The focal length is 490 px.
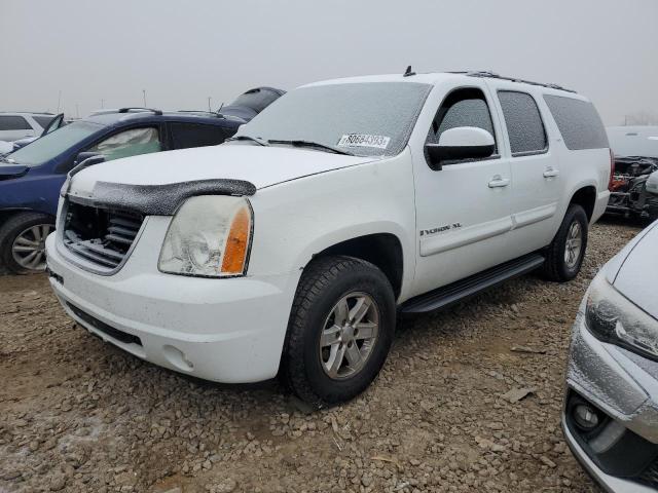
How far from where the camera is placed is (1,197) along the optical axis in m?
4.17

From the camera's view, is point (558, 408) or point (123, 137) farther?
point (123, 137)

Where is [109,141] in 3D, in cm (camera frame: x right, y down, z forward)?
(-208, -100, 465)

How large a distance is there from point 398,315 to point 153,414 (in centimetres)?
138

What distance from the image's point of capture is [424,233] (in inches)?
105

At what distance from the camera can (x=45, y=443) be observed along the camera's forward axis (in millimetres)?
2137

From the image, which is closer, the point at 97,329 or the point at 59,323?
the point at 97,329

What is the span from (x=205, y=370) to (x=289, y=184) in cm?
83

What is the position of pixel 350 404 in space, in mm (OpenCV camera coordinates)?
(105, 789, 2451)

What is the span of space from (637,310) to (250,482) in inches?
60.6

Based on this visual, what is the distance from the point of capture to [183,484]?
1.94m

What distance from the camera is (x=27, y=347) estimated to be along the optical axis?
3.03 m

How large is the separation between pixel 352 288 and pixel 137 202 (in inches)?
39.8

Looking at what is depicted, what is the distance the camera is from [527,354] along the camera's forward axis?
10.1 ft

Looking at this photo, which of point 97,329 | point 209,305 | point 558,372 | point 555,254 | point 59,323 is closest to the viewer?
point 209,305

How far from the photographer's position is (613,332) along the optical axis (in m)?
1.59

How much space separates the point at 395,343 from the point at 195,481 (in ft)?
5.06

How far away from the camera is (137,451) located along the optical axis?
2105mm

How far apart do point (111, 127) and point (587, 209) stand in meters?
4.57

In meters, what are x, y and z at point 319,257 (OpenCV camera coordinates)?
(-0.05, 0.05, 2.29)

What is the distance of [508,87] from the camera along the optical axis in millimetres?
3568

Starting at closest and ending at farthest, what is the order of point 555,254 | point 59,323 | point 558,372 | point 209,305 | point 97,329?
point 209,305, point 97,329, point 558,372, point 59,323, point 555,254

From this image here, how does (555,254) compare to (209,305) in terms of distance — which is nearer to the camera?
(209,305)
